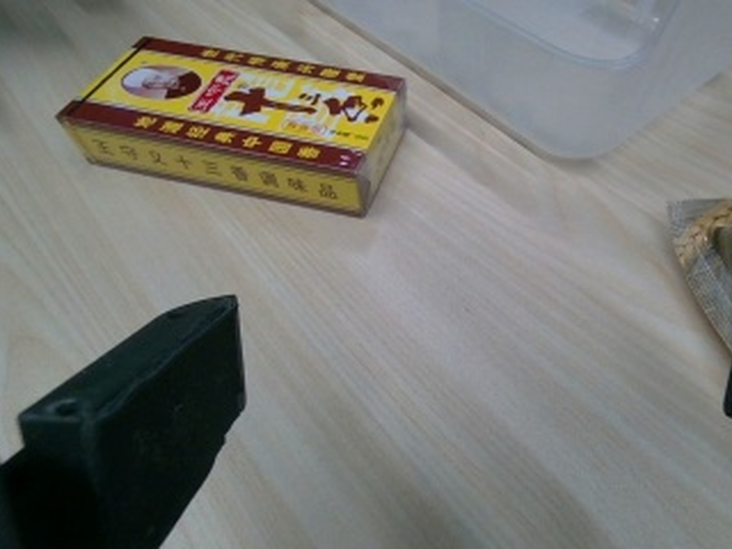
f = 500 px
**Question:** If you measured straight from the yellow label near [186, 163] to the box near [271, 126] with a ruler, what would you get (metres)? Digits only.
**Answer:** 0.036

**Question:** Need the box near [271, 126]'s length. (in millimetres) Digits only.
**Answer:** 122

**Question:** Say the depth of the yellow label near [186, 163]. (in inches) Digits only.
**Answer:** 7.4

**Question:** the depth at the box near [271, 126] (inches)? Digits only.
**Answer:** 7.2

